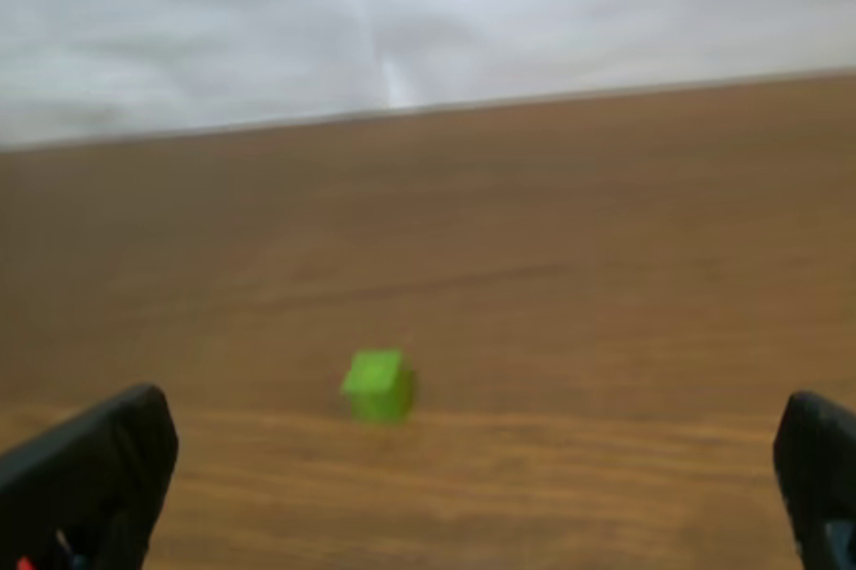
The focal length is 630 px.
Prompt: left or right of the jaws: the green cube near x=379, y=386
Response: left

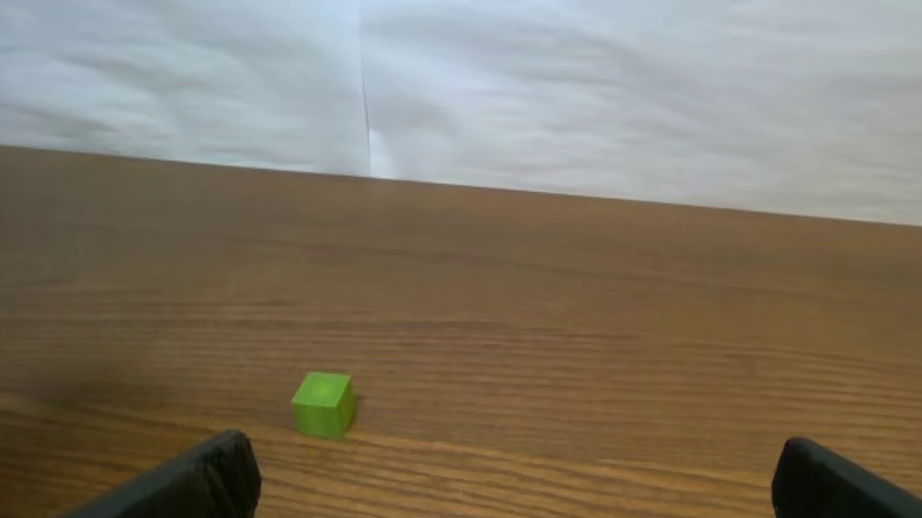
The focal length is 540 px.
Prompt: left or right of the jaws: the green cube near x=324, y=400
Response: left

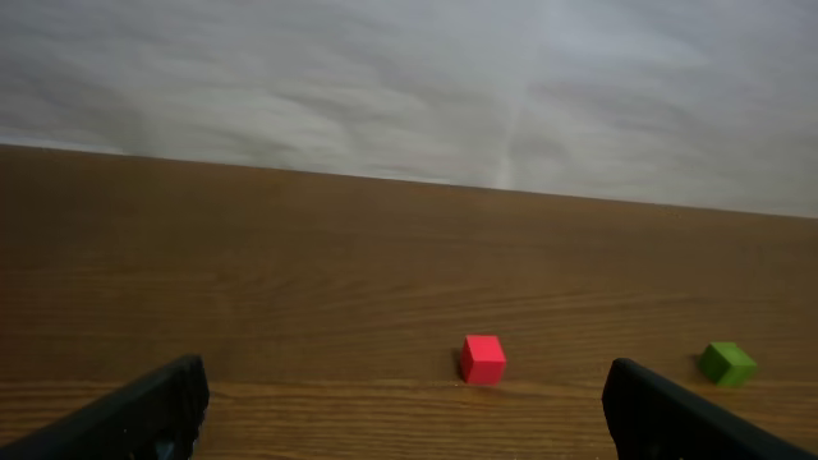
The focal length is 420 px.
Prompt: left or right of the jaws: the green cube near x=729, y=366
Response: right

